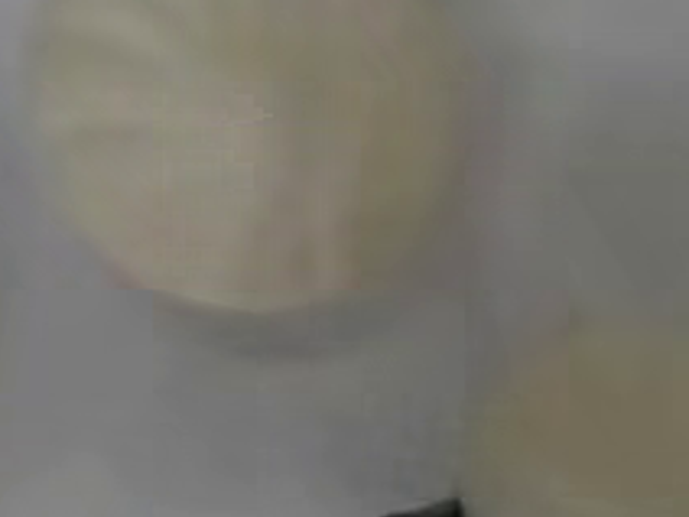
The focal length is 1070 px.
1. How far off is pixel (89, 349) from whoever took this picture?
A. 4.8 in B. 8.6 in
B
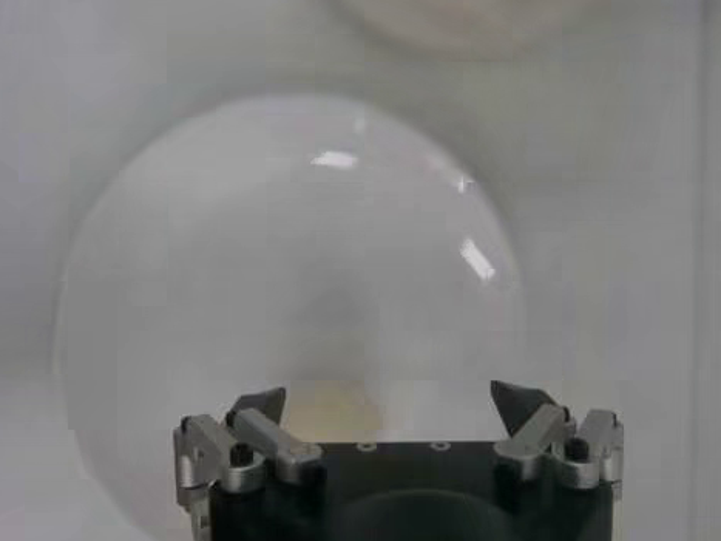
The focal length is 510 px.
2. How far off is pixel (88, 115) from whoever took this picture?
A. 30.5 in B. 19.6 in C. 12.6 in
C
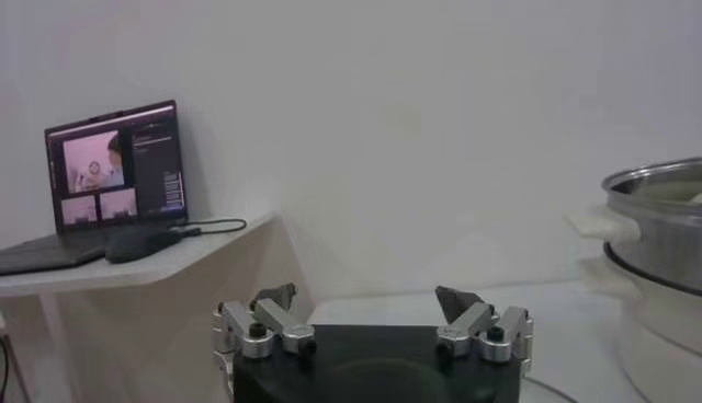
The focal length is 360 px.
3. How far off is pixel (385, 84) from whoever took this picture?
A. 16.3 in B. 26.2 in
B
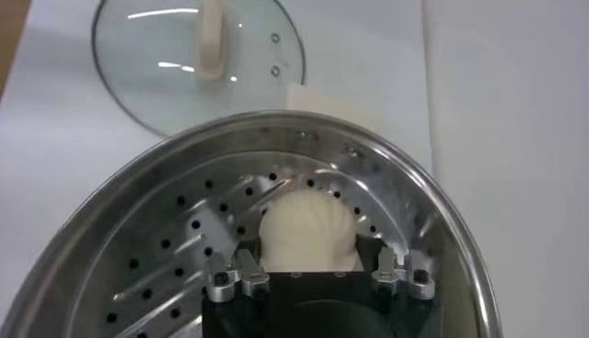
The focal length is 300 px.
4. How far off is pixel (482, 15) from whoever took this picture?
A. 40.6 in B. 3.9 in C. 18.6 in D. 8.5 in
C
